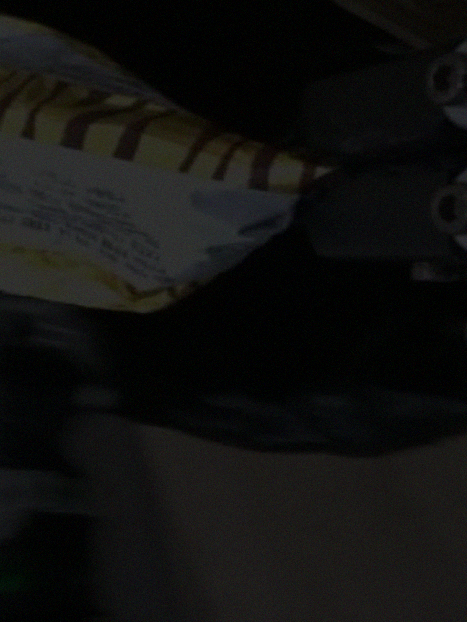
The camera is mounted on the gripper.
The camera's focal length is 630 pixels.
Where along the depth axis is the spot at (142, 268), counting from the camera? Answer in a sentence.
It's about 130 millimeters away.

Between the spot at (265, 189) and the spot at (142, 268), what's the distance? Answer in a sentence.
My estimate is 27 millimeters.

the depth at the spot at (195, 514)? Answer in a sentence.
I'd say 806 millimeters.

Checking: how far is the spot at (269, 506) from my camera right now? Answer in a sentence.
I'd say 723 millimeters.

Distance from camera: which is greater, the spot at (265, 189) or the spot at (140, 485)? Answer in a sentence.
The spot at (140, 485) is farther.

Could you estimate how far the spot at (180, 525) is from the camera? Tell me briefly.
Maybe 830 millimeters.

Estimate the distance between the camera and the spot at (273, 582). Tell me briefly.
About 724 millimeters from the camera.

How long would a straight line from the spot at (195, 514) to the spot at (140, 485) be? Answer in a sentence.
They're about 98 millimeters apart.

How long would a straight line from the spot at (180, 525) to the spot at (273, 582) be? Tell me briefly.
Around 137 millimeters.

